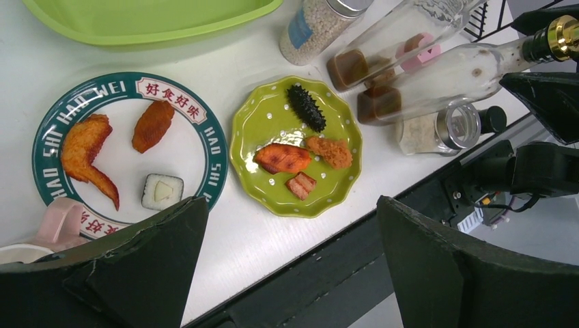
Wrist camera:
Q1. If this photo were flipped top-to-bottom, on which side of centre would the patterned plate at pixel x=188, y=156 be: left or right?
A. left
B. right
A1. A

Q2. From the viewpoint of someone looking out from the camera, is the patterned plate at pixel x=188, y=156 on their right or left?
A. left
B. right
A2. A

